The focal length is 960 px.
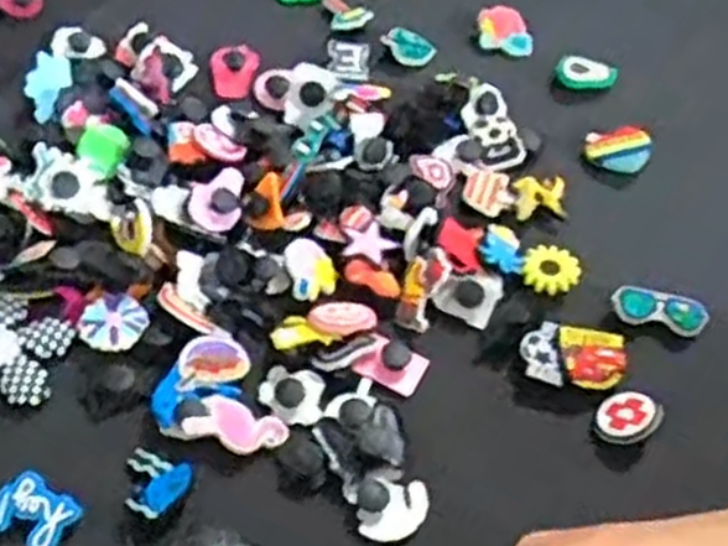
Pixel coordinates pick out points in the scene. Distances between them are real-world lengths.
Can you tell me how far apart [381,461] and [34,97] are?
238 mm

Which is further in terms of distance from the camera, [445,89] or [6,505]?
[445,89]

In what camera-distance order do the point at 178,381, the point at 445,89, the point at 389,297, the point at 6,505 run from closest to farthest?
the point at 6,505 → the point at 178,381 → the point at 389,297 → the point at 445,89

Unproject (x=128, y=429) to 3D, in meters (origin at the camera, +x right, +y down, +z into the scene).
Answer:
(-0.087, 0.058, 0.350)

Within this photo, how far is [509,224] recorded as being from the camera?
1.364ft

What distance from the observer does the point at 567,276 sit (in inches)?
15.78

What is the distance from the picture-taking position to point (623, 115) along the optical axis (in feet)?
2.037

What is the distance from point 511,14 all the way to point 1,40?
0.855ft

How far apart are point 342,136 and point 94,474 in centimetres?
18.7

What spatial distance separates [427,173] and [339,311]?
86mm

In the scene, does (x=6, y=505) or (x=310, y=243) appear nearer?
(x=6, y=505)

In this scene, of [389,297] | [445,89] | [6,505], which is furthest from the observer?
[445,89]

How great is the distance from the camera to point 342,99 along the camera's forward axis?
0.443 meters

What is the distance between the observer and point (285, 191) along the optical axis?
409mm

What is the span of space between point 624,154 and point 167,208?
8.28 inches

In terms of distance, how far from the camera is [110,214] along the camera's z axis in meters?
0.409

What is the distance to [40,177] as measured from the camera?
39.8 cm

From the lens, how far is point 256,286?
390mm

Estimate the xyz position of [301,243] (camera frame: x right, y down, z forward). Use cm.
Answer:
(-2.6, -1.2, 39.8)

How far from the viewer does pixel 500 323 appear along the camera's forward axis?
0.387 m

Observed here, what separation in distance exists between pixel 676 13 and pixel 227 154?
0.288m

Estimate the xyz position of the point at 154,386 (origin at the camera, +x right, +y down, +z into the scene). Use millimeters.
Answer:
(-79, 43, 359)
